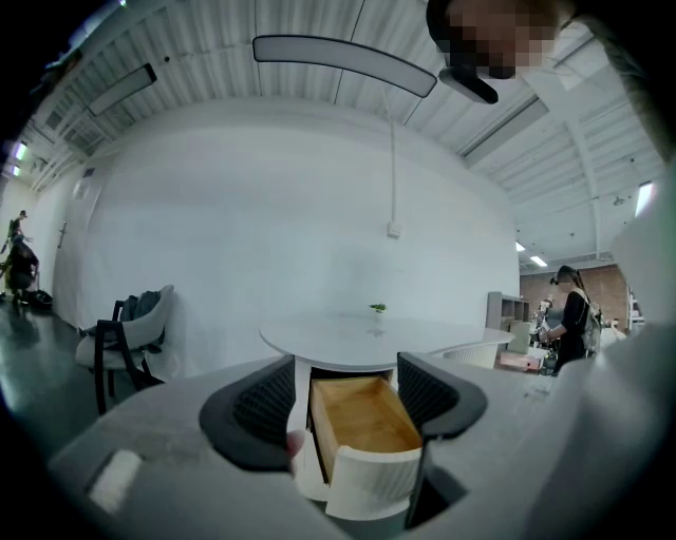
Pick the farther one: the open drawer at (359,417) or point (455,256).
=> Point (455,256) is deeper.
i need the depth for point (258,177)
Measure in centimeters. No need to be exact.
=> Approximately 85 cm.
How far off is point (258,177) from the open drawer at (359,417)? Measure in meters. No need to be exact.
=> About 1.26 m apart.
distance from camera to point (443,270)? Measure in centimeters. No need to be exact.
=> Roughly 107 cm from the viewpoint.
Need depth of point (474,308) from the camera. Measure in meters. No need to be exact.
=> Estimated at 1.12 m.
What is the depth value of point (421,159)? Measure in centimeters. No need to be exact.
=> Maybe 116 cm.
